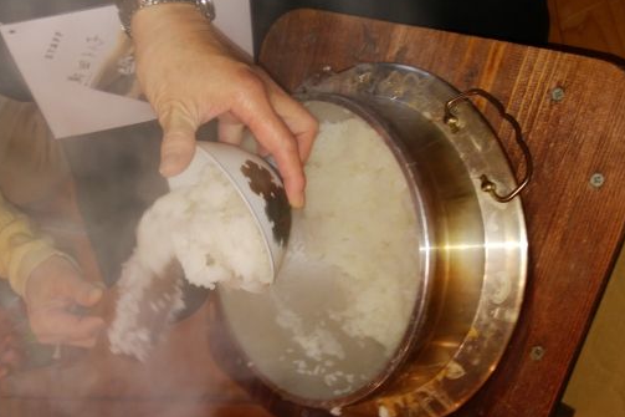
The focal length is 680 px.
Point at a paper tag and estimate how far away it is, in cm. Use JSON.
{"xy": [100, 62], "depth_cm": 52.1}
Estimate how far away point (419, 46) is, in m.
0.376
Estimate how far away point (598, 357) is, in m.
0.475
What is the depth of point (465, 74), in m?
0.359
